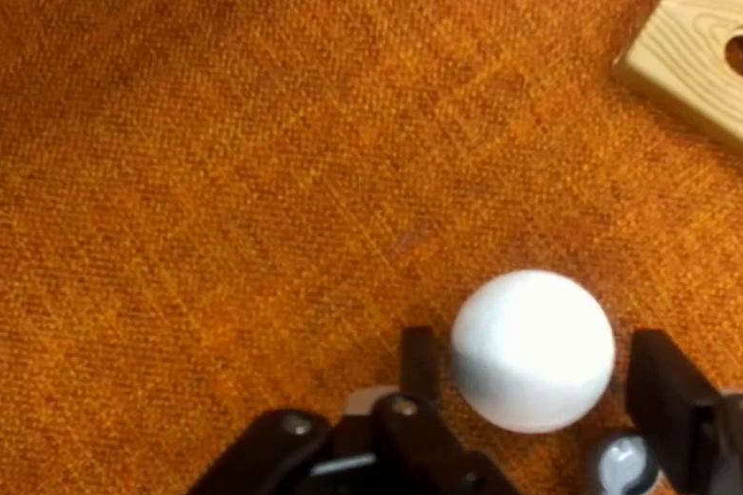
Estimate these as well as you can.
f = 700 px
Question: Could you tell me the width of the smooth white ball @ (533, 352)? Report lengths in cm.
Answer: 3.7 cm

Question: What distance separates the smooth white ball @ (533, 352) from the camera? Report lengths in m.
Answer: 0.153 m

